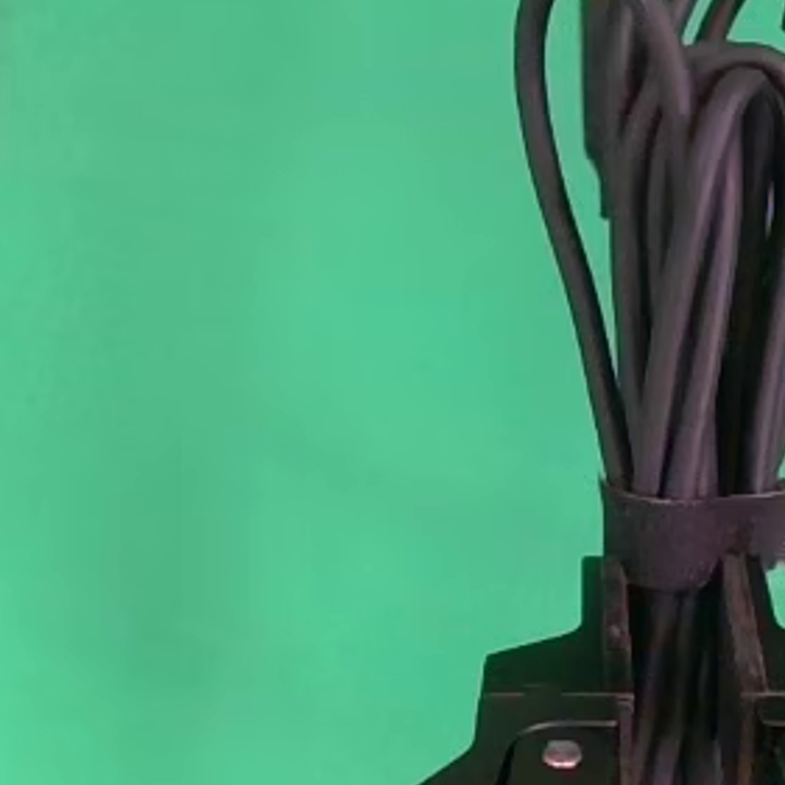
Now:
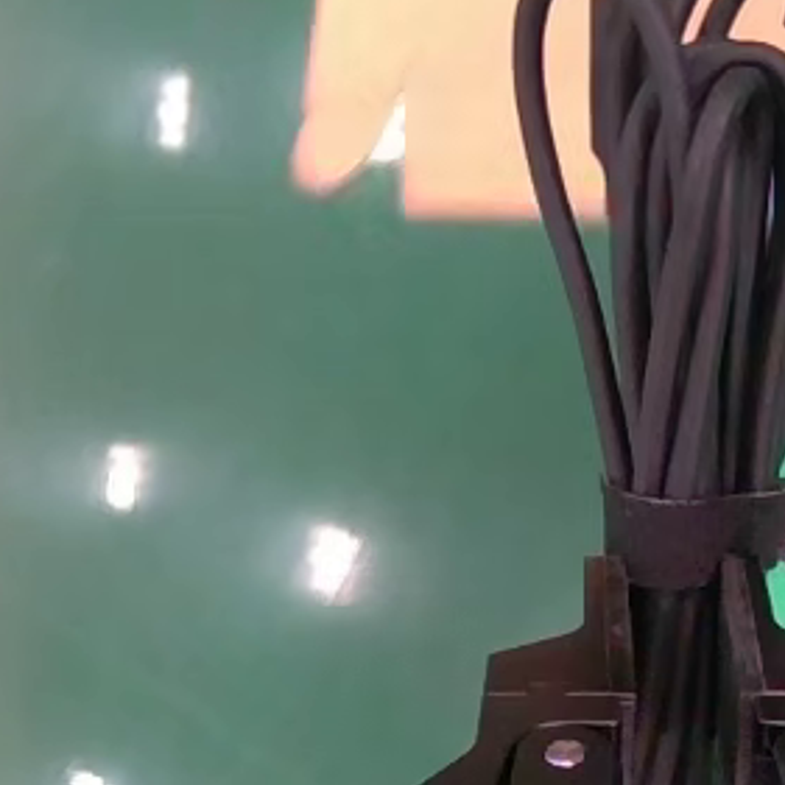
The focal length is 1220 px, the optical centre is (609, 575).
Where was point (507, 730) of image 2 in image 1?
on the gripper
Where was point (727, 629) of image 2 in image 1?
on the gripper
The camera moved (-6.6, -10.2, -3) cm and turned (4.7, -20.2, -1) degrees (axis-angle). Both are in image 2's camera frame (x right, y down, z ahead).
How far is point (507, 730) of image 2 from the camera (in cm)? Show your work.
In image 1: it moves with the camera, so can't triangulate
Depth ≈ 13.0 cm
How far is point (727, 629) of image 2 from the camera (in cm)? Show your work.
In image 1: it moves with the camera, so can't triangulate
Depth ≈ 14.7 cm
